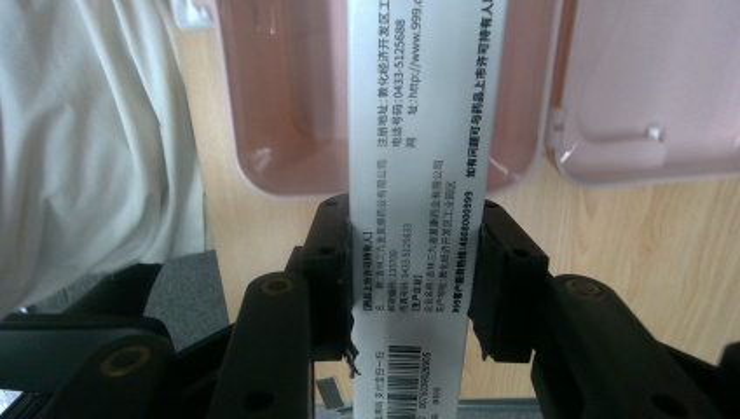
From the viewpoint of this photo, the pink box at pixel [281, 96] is 11.0 inches away.
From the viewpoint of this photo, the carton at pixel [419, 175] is 3.2 inches away.
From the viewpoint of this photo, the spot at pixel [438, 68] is 2.9 inches away.
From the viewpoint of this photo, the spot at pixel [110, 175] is 12.0 inches away.
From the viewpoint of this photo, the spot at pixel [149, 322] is 15.1 inches away.
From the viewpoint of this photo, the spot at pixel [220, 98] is 12.0 inches away.
